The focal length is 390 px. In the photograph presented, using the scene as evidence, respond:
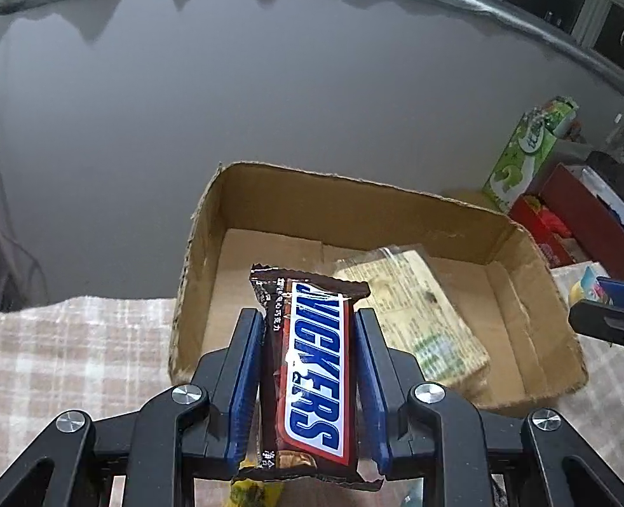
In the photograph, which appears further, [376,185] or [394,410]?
[376,185]

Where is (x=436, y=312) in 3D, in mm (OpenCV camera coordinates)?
(82, 40, 249)

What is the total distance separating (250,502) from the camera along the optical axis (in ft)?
0.568

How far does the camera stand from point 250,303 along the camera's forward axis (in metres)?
0.264

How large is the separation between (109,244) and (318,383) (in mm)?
734

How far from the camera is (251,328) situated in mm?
107

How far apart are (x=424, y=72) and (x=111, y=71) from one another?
525mm

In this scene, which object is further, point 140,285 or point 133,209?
point 140,285

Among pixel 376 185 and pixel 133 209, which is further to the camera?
pixel 133 209

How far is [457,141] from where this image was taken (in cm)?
78.2

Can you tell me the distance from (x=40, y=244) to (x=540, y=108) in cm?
113.4

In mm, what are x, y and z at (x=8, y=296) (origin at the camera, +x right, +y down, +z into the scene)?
(-656, 110, 660)

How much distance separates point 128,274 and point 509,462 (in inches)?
32.96

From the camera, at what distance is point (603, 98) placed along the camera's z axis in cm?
81.1

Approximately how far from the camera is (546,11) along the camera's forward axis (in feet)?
4.441

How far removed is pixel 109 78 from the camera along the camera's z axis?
47.6cm

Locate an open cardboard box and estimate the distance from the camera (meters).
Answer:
[499,229], 0.318 meters

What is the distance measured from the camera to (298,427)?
0.291 ft
